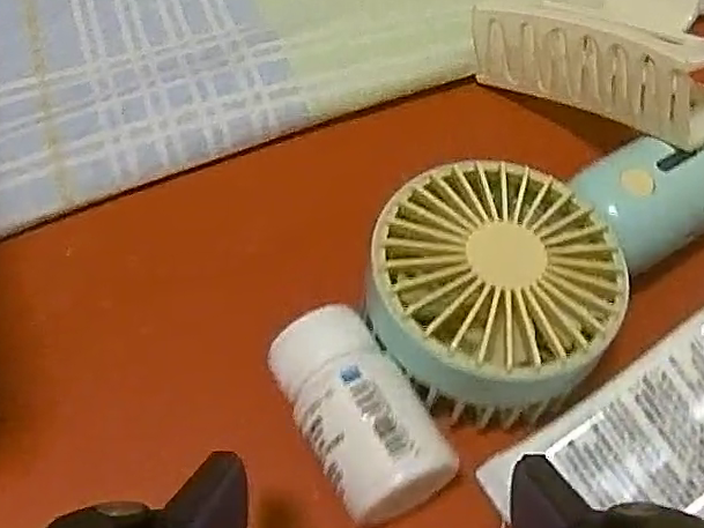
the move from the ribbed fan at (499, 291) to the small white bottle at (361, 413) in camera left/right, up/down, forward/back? 32mm to the left; 26mm down; 12mm back
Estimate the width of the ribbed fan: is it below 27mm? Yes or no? No
